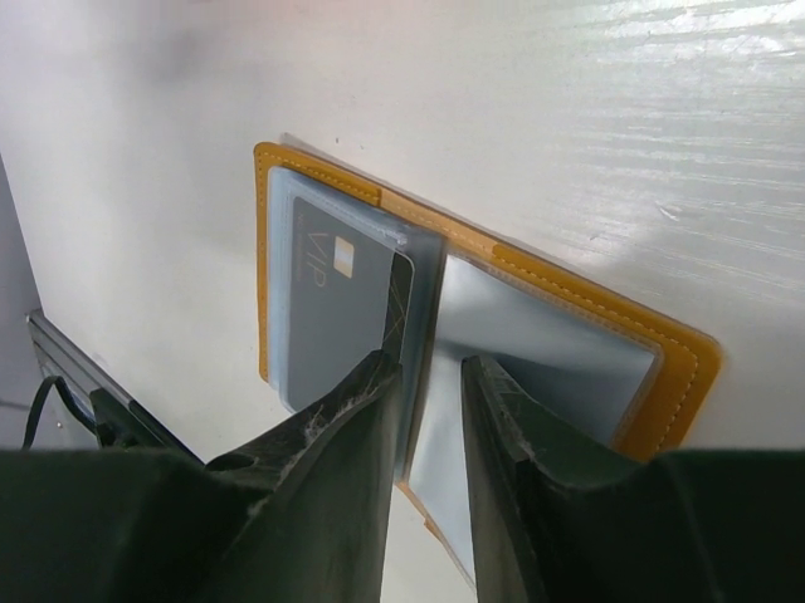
<question>Which side of the image would the card holder near (615, 364) move toward on its way to the thin credit card near (349, 295), the left or the right?</question>
<answer>Left</answer>
<question>Along the gripper's pointing axis, does a displacement of 6 cm leave the fingertips short of the plane level with the thin credit card near (349, 295)? Write 1 for yes and 0 for no.</question>
<answer>0</answer>
